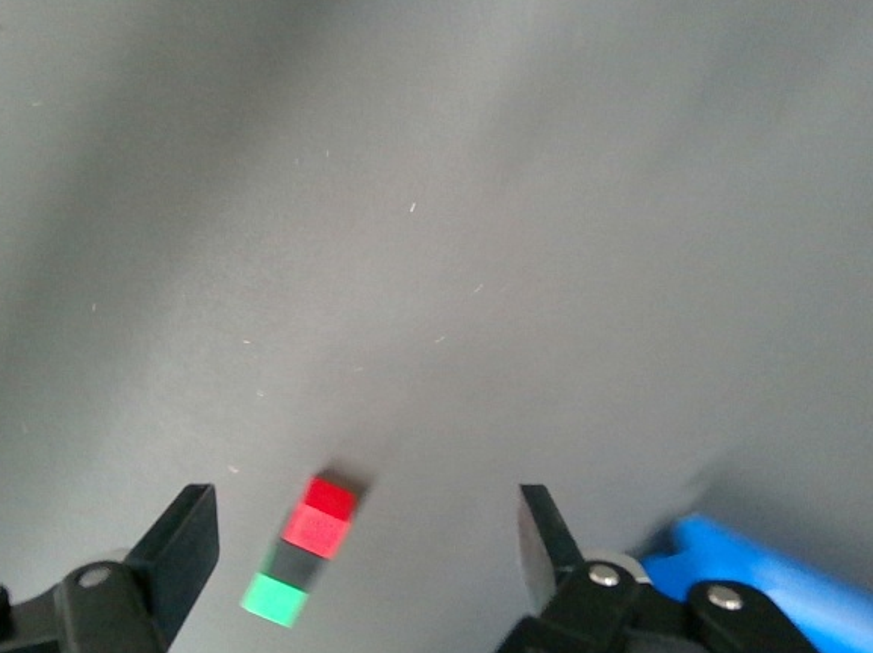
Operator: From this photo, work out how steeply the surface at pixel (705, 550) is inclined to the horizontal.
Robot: roughly 76 deg
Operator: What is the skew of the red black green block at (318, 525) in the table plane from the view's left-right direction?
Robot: roughly 61 deg
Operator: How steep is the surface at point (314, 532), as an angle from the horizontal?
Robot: roughly 2 deg
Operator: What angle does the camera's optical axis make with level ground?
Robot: roughly 73 deg
